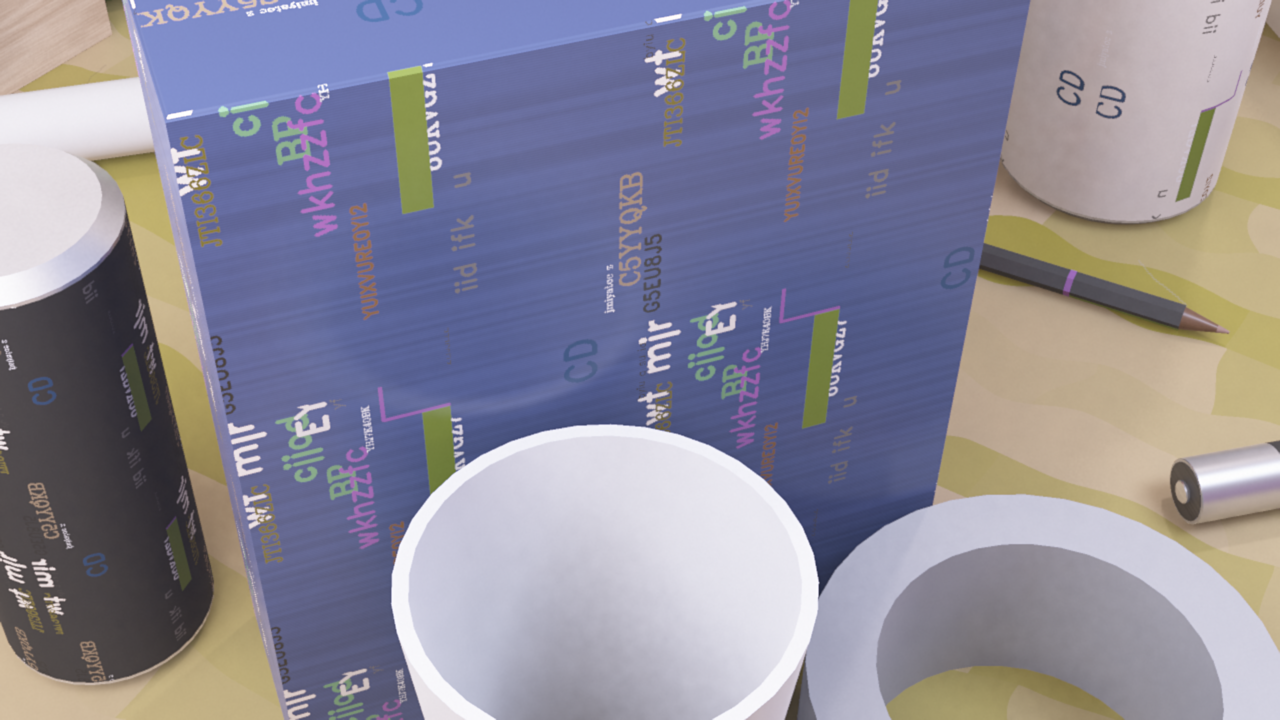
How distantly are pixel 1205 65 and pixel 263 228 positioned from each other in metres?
0.34

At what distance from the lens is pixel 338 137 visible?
0.994ft

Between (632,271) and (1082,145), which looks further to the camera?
(1082,145)

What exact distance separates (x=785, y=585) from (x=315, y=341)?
0.333 feet

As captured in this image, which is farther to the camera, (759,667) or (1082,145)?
(1082,145)

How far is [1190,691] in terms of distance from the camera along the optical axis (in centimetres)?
41.5

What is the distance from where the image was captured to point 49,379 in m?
0.38

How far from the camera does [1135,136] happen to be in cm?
55.6

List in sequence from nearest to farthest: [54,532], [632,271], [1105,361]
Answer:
[632,271]
[54,532]
[1105,361]

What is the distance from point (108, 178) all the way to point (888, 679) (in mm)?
217

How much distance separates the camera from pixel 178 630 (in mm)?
448

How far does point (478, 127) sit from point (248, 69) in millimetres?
40

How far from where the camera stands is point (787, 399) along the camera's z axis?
15.41 inches

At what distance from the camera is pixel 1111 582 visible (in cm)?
42.5

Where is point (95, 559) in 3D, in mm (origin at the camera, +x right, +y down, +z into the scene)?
(-126, 46, 415)

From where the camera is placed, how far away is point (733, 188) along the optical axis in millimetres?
343

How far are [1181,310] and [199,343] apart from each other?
30.5 cm

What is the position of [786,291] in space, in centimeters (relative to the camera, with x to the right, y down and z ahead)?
(3.0, -1.4, 36.8)

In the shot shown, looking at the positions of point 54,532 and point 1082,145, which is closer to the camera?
point 54,532

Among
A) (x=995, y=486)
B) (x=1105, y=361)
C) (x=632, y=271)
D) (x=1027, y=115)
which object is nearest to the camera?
(x=632, y=271)

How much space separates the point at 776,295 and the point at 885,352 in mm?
37

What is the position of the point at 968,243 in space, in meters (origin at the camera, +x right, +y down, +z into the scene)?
(0.069, -0.025, 0.378)

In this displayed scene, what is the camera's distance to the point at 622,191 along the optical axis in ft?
1.09
